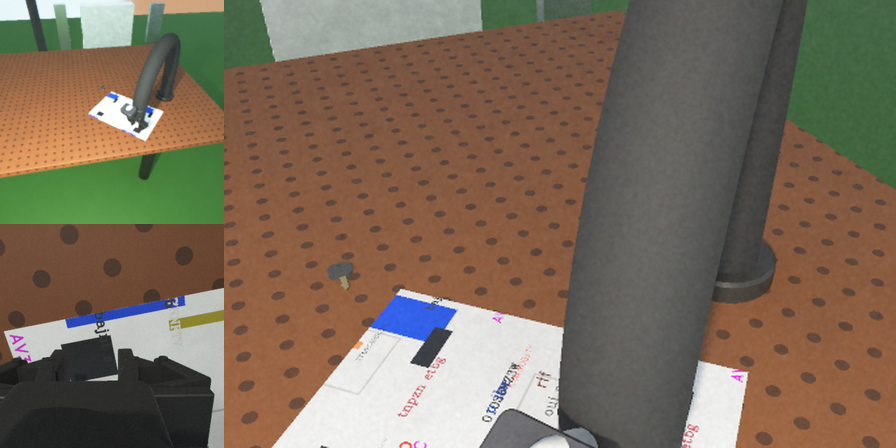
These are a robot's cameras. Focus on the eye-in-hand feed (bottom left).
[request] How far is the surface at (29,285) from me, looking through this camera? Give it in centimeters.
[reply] 13.5 cm
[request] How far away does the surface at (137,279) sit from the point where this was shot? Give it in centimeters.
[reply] 13.6 cm
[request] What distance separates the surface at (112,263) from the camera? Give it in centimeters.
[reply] 13.3 cm
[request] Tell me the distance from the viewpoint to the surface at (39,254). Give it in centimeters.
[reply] 13.0 cm
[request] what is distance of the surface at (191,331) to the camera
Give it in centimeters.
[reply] 14.8 cm
